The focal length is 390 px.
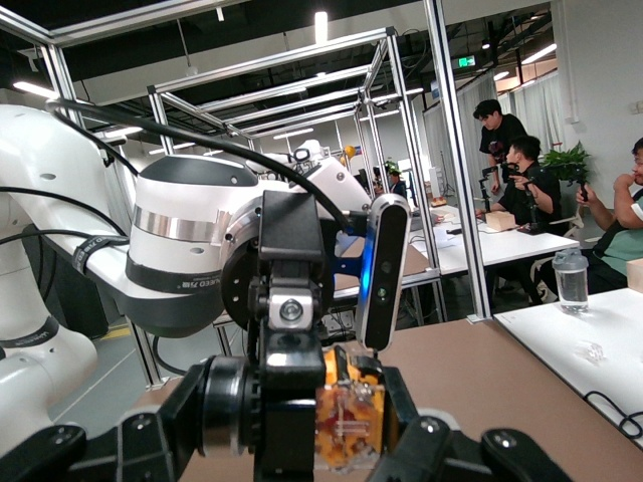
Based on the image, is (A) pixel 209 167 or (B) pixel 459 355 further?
(B) pixel 459 355

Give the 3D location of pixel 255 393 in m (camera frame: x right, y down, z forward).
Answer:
(-0.023, 0.051, 0.132)

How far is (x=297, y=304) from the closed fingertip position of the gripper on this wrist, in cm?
4.0

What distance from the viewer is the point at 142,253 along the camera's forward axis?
30.6 centimetres

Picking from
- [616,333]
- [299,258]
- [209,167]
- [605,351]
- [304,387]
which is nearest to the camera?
[304,387]

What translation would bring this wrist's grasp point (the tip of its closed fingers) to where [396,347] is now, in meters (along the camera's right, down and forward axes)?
(0.240, 0.274, 1.064)

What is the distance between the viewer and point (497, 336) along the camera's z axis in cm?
115.6

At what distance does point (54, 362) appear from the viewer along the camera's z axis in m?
0.644

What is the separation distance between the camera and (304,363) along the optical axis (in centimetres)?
12.9

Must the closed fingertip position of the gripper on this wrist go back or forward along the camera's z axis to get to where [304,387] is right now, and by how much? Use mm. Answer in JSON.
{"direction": "back", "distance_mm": 37}

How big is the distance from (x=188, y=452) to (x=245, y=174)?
21.6 cm

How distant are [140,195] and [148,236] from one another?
3.2 cm

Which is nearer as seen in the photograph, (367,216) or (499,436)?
(499,436)

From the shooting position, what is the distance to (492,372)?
98.8cm

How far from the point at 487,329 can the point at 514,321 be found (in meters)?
0.097

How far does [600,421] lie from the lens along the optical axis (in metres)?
0.750

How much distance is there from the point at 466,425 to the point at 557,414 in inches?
7.19

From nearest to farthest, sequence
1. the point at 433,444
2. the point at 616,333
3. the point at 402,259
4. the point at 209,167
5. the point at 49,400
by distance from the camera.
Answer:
1. the point at 433,444
2. the point at 402,259
3. the point at 209,167
4. the point at 49,400
5. the point at 616,333

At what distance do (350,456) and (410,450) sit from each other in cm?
4.1

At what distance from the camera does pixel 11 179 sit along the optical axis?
41.4cm

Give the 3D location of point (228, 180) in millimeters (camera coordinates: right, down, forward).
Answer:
(-72, -47, 295)

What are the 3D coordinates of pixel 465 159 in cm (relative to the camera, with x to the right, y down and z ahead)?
(44.5, -26.2, 121.8)

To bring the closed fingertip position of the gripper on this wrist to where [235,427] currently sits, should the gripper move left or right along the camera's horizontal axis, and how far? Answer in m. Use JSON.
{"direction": "left", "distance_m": 0.019}

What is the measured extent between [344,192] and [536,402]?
825mm

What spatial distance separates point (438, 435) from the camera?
4.20 inches

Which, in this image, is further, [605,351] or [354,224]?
[605,351]

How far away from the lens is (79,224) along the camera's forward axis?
1.366 ft
